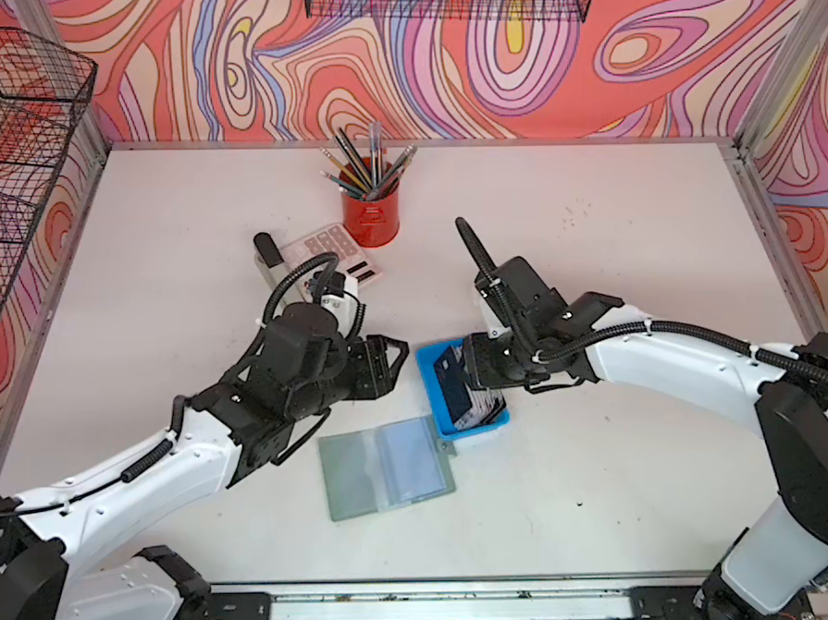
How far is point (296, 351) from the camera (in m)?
0.632
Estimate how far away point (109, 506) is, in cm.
47.7
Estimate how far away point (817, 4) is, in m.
1.054
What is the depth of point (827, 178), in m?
1.060
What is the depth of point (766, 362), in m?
0.511
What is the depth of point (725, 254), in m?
1.109
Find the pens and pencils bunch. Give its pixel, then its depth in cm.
(369, 178), 106.4 cm
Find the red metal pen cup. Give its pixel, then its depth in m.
(369, 224), 1.044 m
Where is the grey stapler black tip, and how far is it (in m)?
(262, 241), 1.037 m
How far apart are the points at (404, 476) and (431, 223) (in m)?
0.423
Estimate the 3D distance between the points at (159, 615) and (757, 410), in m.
0.540
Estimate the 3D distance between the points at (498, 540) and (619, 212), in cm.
57.5
